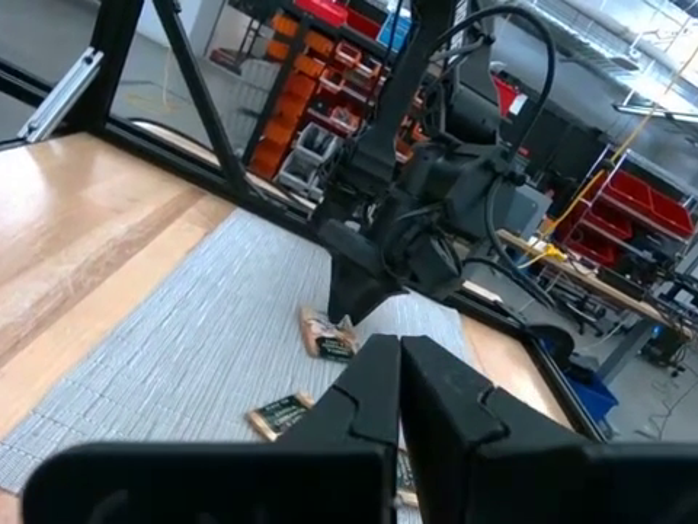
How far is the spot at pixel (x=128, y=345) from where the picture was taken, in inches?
13.3in.
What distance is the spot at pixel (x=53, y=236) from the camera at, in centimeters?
40.6cm.
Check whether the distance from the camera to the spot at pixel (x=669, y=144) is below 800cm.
Yep.
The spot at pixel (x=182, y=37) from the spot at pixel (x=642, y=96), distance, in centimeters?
497.0cm.
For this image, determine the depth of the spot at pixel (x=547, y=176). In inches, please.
172.4in.
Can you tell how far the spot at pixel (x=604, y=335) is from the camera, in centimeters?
371.7cm.
